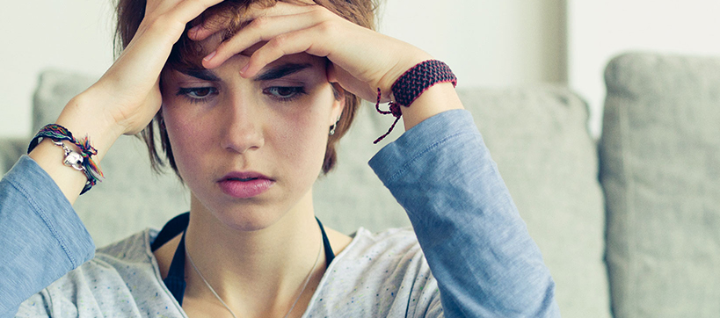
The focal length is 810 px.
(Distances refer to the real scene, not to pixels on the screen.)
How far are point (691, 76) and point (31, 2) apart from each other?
1597 mm

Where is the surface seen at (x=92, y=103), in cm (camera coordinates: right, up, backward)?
(-27, 6, -81)

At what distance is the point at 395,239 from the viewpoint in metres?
1.01

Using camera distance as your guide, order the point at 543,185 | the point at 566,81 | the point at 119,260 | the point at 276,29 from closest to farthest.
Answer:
1. the point at 276,29
2. the point at 119,260
3. the point at 543,185
4. the point at 566,81

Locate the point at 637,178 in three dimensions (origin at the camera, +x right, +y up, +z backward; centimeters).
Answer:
(50, -4, -147)

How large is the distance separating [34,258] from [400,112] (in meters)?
0.37

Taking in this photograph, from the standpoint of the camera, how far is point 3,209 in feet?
2.32

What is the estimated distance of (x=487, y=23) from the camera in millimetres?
2014

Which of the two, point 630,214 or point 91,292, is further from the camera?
point 630,214

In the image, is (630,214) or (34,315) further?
(630,214)

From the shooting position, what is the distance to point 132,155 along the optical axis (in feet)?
4.54

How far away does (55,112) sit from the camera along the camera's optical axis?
4.41ft

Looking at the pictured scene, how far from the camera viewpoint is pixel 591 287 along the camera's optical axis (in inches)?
55.6

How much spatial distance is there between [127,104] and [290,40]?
185 millimetres

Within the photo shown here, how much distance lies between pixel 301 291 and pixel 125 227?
0.52m

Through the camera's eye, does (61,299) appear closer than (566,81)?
Yes

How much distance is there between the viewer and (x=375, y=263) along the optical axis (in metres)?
0.96

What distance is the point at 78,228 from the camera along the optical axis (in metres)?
0.73

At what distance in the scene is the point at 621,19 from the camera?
1.94 metres

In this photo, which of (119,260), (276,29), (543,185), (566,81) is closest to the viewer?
(276,29)

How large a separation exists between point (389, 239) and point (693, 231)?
0.68 meters

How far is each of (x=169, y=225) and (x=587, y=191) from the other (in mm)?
788

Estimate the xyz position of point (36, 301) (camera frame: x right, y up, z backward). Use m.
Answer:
(-0.36, -0.16, -0.88)
